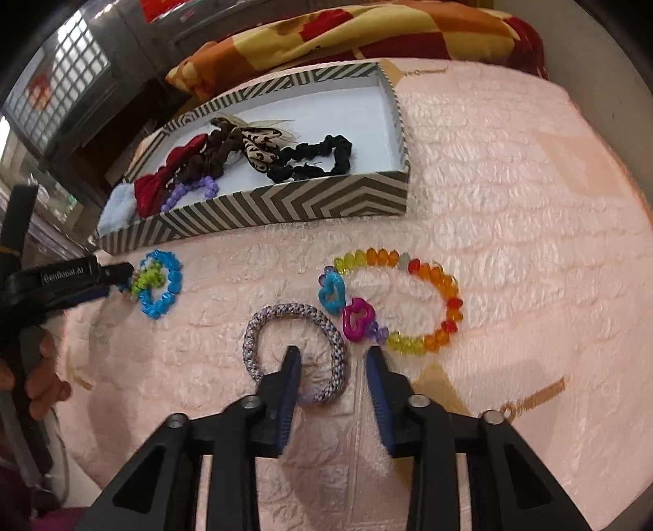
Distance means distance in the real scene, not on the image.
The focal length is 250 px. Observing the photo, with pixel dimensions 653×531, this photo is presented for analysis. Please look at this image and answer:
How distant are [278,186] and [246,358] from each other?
98 mm

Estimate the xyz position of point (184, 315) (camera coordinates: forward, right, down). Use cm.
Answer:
(15.8, -10.3, 1.9)

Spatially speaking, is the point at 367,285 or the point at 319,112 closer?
the point at 367,285

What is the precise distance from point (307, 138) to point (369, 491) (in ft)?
0.887

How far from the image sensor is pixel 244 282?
15.7 cm

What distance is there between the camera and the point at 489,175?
15.4 centimetres

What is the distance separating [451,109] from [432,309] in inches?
9.07

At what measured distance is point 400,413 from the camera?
2.91 inches

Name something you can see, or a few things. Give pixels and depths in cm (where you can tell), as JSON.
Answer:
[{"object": "grey woven bracelet", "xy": [338, 354]}, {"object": "striped tray", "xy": [285, 204], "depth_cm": 14.7}, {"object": "blue bead bracelet", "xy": [159, 281]}, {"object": "rainbow bead bracelet", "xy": [400, 302]}]

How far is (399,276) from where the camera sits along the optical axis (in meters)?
0.138

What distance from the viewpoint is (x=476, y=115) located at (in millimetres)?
188

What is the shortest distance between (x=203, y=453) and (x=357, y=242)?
0.135 m

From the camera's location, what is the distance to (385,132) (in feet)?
0.615

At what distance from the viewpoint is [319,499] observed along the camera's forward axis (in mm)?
97

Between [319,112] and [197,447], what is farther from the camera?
[319,112]

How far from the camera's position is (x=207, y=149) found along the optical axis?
0.206 m

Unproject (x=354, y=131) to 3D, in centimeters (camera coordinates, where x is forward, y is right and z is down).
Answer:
(19.7, 2.3, -14.3)

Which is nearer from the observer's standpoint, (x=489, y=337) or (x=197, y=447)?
(x=197, y=447)
